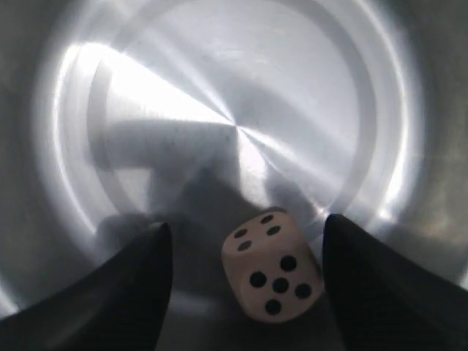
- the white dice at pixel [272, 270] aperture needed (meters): 0.029
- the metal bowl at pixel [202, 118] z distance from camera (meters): 0.146
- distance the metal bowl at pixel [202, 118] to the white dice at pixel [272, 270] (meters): 0.065
